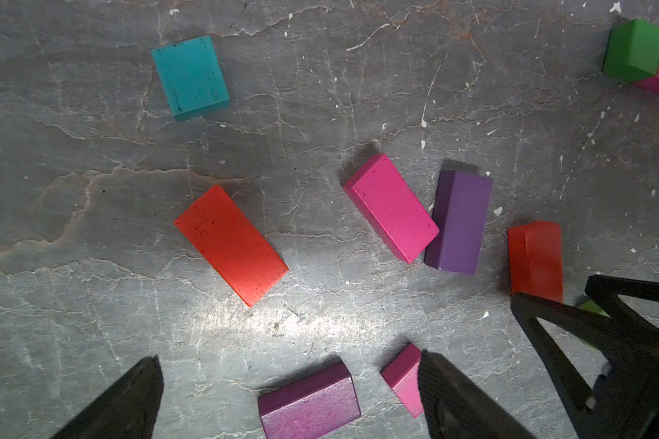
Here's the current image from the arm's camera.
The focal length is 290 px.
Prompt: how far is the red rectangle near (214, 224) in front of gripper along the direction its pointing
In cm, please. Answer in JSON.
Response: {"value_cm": 6.9}

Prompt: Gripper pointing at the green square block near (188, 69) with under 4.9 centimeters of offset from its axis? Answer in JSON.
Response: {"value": false}

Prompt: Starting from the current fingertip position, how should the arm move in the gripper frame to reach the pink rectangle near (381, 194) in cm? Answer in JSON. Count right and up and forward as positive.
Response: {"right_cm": 5.3, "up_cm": 2.2, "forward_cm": 9.3}

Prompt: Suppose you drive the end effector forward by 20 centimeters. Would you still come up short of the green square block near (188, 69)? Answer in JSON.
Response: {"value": false}

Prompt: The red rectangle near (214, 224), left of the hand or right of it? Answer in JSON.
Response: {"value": "left"}

